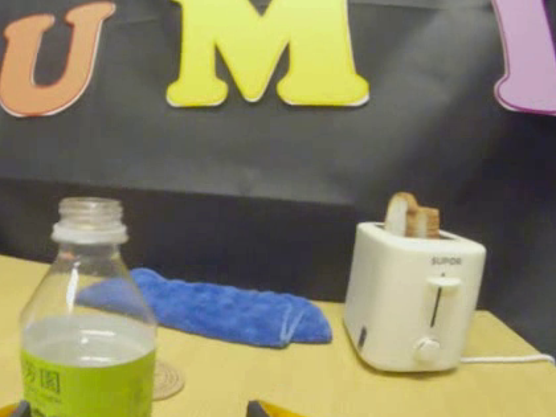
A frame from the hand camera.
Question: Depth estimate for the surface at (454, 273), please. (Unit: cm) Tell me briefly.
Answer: From where the picture was taken, the surface at (454, 273) is about 40.6 cm away.

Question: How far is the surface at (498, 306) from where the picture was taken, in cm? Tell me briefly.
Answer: The z-distance from the camera to the surface at (498, 306) is 62.2 cm.

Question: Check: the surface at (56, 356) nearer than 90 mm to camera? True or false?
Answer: false

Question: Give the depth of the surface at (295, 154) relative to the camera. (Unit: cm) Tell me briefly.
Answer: Along the camera's viewing axis, the surface at (295, 154) is 67.0 cm out.

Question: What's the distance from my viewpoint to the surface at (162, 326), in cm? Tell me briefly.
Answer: The depth of the surface at (162, 326) is 51.6 cm.

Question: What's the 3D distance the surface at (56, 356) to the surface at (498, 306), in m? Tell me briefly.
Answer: Measured in 3D, the distance from the surface at (56, 356) to the surface at (498, 306) is 0.681 m.

